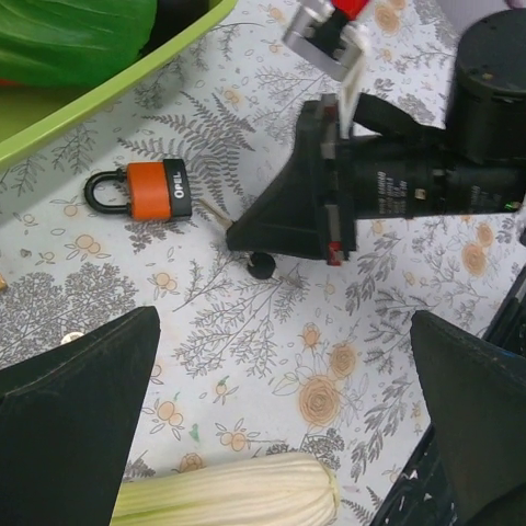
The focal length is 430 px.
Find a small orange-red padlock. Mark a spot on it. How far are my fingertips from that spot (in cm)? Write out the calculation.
Where the fingertips would meet: pixel (283, 319), depth: about 14.9 cm
Small orange-red padlock: pixel (158, 185), depth: about 31.0 cm
Forward = object depth - fingertip depth = 31.0 - 14.9 = 16.1 cm
Right of the fingertips: about -9.2 cm
Down from the fingertips: about -7.7 cm
Total distance = sqrt(forward^2 + right^2 + down^2) = sqrt(16.1^2 + (-9.2)^2 + (-7.7)^2) = 20.1 cm
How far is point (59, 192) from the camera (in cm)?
29.9
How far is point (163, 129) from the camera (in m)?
0.34
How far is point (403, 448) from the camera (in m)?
0.39
